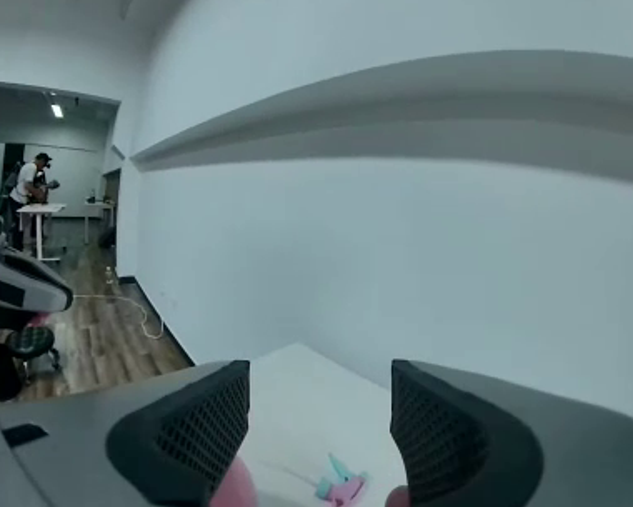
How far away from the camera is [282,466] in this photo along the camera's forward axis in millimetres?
356

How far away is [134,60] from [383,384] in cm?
378.8

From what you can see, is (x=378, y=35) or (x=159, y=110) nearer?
(x=378, y=35)

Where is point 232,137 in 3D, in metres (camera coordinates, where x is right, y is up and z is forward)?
(-0.407, 0.553, 1.116)

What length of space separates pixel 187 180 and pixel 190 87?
22.79 inches

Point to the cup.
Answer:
(230,494)

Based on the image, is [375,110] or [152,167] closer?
[375,110]

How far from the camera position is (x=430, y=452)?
64 millimetres

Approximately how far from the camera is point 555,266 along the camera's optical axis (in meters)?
0.382

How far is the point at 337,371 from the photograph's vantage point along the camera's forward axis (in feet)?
2.143

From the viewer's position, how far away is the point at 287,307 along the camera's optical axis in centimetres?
88.5

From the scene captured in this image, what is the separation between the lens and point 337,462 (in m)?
0.372

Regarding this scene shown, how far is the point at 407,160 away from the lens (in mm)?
578

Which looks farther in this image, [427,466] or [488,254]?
[488,254]

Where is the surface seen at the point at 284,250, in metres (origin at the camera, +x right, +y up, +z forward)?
(-0.114, 0.008, 0.883)

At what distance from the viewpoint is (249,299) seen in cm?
104.6

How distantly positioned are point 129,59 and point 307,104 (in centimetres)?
312.1

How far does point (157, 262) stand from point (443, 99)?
7.500ft
